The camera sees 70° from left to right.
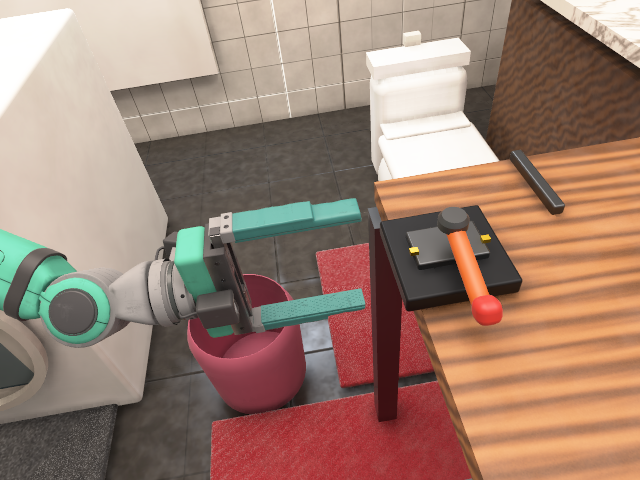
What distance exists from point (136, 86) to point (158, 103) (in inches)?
6.84

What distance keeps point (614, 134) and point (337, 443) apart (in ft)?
3.453

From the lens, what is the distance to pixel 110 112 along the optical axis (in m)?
1.507

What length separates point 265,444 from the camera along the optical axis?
1224 mm

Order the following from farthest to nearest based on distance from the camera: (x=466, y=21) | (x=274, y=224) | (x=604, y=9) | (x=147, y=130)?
1. (x=147, y=130)
2. (x=466, y=21)
3. (x=604, y=9)
4. (x=274, y=224)

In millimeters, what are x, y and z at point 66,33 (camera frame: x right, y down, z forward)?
(-712, -580, 1283)

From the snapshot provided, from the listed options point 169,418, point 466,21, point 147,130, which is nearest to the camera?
point 169,418

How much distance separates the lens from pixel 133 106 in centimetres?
228.0

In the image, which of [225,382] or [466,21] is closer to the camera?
[225,382]

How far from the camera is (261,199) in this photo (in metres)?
1.991

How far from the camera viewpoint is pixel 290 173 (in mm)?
2102

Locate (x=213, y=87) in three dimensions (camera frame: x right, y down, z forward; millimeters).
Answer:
(-529, -758, 2270)

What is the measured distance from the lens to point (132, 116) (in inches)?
91.19

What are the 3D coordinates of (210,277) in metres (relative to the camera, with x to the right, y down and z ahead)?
(-0.105, 0.036, 0.438)

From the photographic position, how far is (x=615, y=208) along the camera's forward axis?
0.640 meters

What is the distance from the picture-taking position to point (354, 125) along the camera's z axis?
2.331 metres

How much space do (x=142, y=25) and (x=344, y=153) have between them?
1031 mm

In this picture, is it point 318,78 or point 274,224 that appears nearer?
point 274,224

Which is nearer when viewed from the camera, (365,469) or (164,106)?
(365,469)

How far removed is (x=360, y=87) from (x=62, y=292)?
7.117 ft

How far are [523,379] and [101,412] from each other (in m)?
1.261

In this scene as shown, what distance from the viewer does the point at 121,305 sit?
44.4 centimetres

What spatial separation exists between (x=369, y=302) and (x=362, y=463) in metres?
0.507
